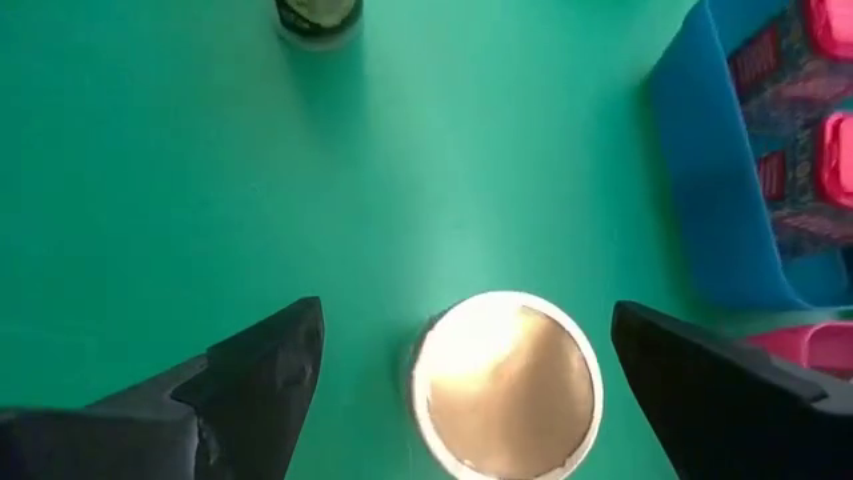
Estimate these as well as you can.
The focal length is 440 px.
> Tell the distance of the fingers tips to the tan-topped jar. [m]
0.034
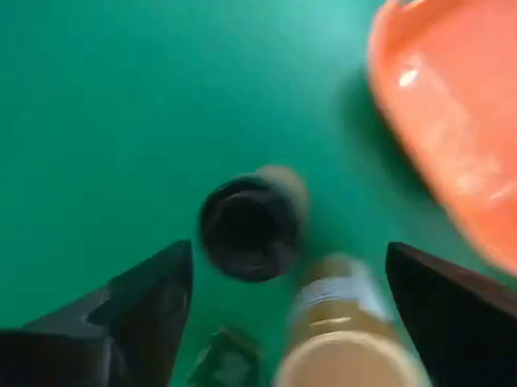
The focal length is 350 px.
> Tell the distance of the fingers tips to the tan-topped jar @ (343, 333). [m]
0.050
